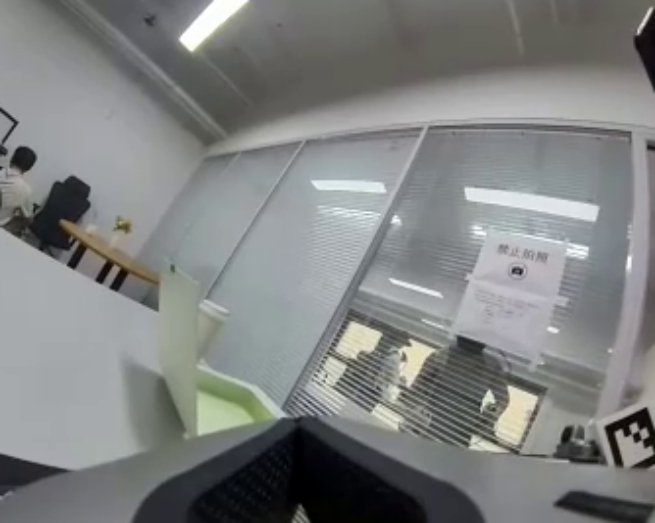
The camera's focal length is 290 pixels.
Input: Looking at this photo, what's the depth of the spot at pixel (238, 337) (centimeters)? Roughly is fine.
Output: 161 cm
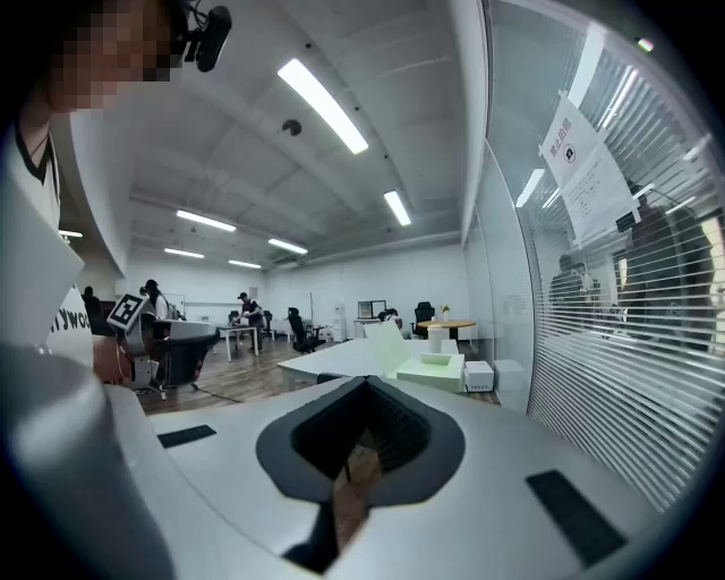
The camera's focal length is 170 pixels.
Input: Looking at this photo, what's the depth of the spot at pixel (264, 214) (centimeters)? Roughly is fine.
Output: 391 cm
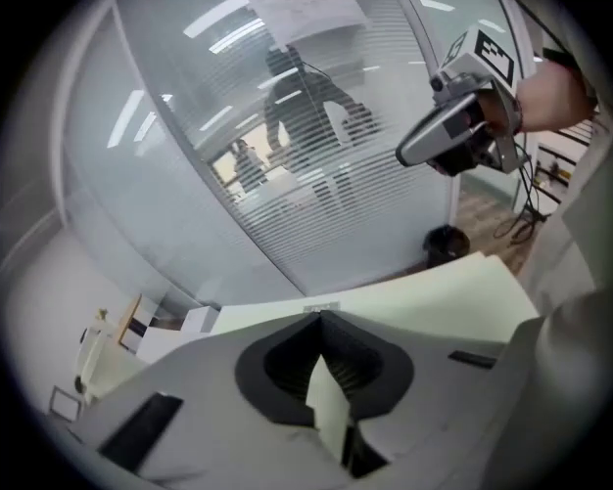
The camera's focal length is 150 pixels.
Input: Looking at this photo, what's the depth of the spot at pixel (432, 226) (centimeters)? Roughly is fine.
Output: 67 cm
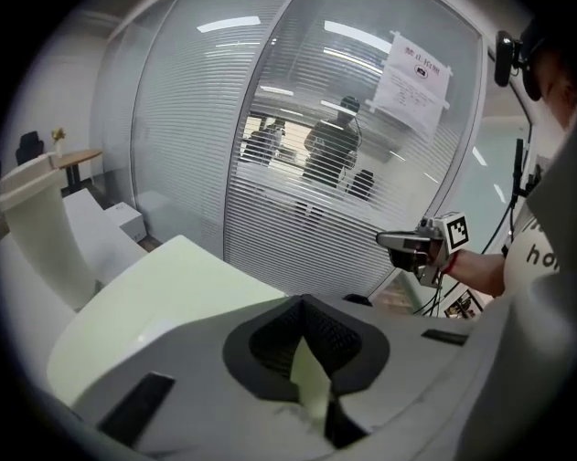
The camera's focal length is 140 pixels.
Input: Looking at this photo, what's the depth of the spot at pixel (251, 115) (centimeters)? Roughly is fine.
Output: 50 cm
